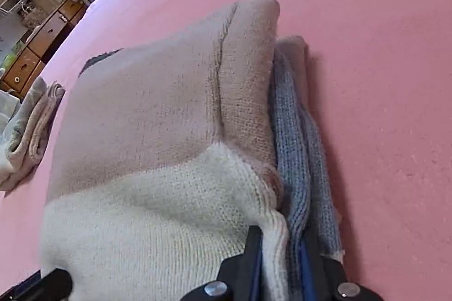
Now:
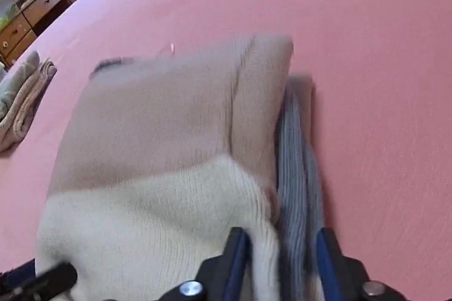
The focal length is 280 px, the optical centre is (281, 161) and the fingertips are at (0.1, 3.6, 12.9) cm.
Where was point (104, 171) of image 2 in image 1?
[95, 170]
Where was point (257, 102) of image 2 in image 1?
[246, 72]
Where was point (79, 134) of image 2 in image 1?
[69, 135]
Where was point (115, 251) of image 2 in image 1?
[115, 252]
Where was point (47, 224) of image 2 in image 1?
[46, 232]
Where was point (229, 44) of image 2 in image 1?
[211, 16]
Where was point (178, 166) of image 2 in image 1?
[169, 155]
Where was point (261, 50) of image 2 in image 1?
[244, 15]
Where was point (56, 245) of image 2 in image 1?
[54, 252]
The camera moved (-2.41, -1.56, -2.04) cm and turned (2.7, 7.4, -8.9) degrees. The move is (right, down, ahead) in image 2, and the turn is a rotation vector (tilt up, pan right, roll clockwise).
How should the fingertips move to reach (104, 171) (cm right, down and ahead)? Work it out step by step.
Same point in image 1: (95, 170)
Lens distortion: too large to triangulate
Depth by eye ≈ 16.2 cm
Right of the camera ≈ -11.9 cm
Down from the camera ≈ 0.6 cm
Offset = (right, down, depth) - fingertips = (-11.9, 0.6, 16.2) - (0.1, 3.6, 12.9) = (-12.0, -3.0, 3.3) cm
Is that point where the fingertips would close? no
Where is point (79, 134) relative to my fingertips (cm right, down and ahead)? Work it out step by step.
Same point in image 1: (69, 135)
Lens distortion: too large to triangulate
Depth by eye ≈ 18.7 cm
Right of the camera ≈ -16.6 cm
Down from the camera ≈ -2.3 cm
Offset = (right, down, depth) - fingertips = (-16.6, -2.3, 18.7) - (0.1, 3.6, 12.9) = (-16.7, -5.9, 5.8) cm
Is that point where the fingertips would close? no
